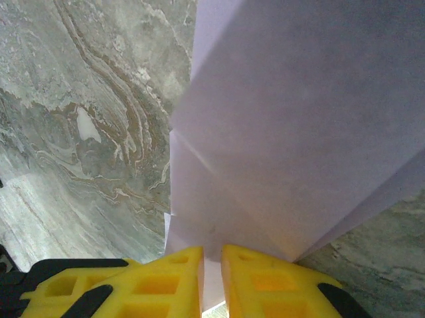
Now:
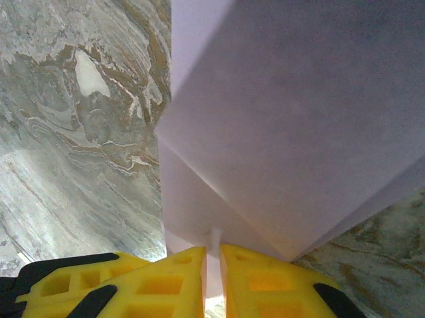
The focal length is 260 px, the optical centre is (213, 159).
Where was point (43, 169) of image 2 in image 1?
[46, 194]
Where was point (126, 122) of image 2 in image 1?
[112, 162]
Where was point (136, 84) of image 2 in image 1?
[119, 136]
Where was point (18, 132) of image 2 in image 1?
[28, 162]
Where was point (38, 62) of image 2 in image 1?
[49, 110]
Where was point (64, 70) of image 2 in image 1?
[69, 119]
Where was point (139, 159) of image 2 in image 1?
[121, 191]
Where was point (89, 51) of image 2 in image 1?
[87, 108]
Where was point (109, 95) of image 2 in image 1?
[100, 141]
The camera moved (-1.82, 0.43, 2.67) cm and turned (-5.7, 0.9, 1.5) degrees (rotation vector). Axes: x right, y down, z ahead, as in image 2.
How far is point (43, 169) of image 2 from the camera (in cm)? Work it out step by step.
In image 1: (46, 194)
Lens distortion: small
Corrected for the turn = (46, 194) rotated by (5.7, -0.9, -1.5) degrees = (42, 173)
Disparity in y = 173 - 169 = 4 px, too small to triangulate
Estimated depth ≈ 18.9 cm
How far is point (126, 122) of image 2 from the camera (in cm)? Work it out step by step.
In image 1: (112, 162)
Lens distortion: small
Corrected for the turn = (112, 162) rotated by (5.7, -0.9, -1.5) degrees = (107, 139)
Disparity in x = 107 - 126 = -19 px
Pixels from centre = 107 - 213 = -106 px
Depth = (focal length × move right - pixels from centre × move ahead) / disparity = (260 × (-1.82) - (-106) × 2.67) / (-19) = (-473.2 - (-283.02)) / (-19) = -190.18 / (-19) = 10.0 cm
